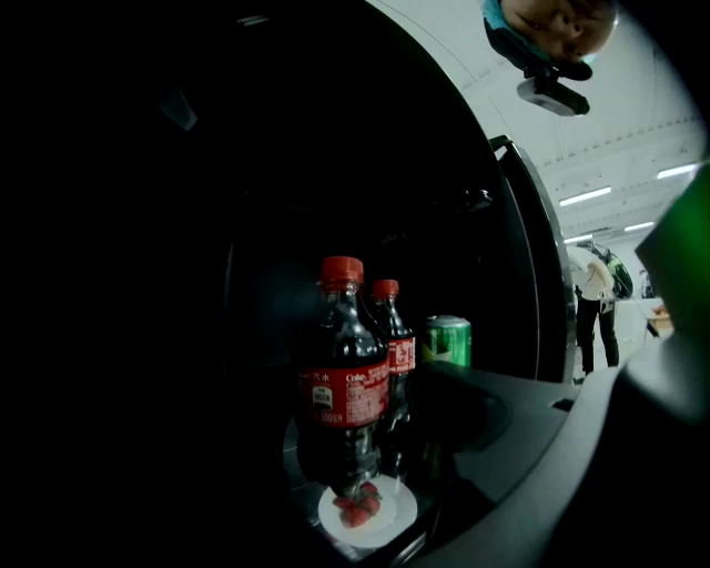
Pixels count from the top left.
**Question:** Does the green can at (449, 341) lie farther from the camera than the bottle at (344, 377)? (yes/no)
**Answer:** Yes.

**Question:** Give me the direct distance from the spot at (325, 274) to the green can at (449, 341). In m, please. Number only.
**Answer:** 0.158

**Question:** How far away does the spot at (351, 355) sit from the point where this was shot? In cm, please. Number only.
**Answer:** 8.0

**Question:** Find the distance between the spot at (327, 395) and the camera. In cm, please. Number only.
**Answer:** 7.5

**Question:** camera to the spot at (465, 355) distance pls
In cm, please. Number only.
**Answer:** 16.4

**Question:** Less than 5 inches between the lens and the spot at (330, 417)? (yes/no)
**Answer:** Yes.

